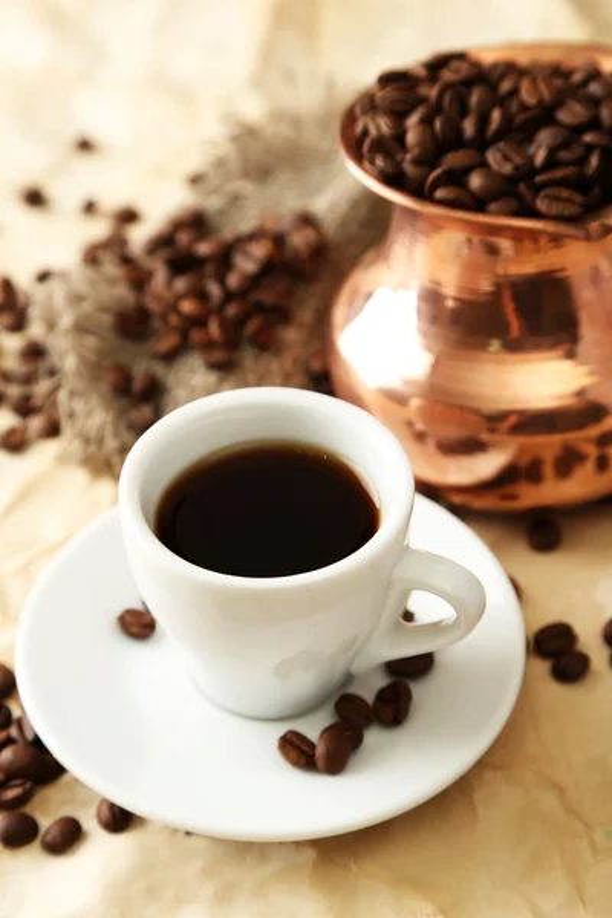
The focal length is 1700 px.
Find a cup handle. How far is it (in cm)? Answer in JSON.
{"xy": [429, 631], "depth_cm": 39.9}
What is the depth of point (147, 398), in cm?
53.7
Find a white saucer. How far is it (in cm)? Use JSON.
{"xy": [224, 750], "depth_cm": 39.4}
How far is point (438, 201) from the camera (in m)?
0.44
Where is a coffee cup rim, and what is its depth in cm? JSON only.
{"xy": [260, 401], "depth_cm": 40.4}
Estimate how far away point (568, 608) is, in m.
0.47
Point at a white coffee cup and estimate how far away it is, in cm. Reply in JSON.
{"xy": [294, 611], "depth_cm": 36.6}
